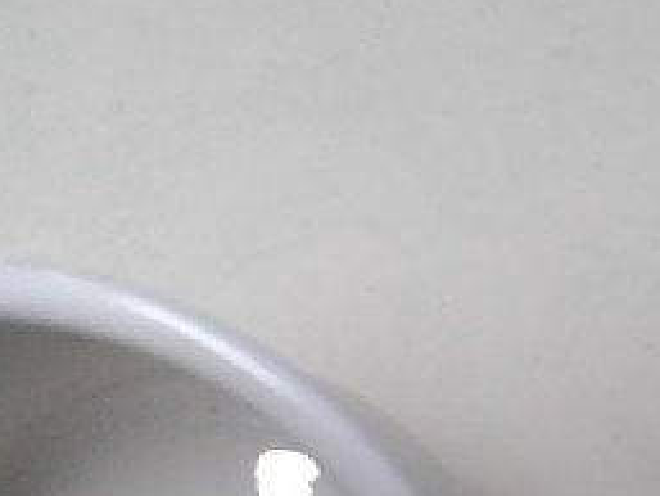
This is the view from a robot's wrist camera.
| larger camera distance the spot at <442, 399> or the spot at <52, 438> | spot at <442, 399> |
| the spot at <301, 201> camera depth (centimeters) | 24.4 |
| the spot at <540, 3> z-depth (centimeters) | 25.4 |
| distance from the spot at <540, 3> to the spot at <301, 201> (centimeters) | 6.3 |
| the spot at <586, 194>–the spot at <442, 399> distance (centimeters) | 5.0 |
| viewer distance to the spot at <586, 194> (centimeters) | 24.4 |
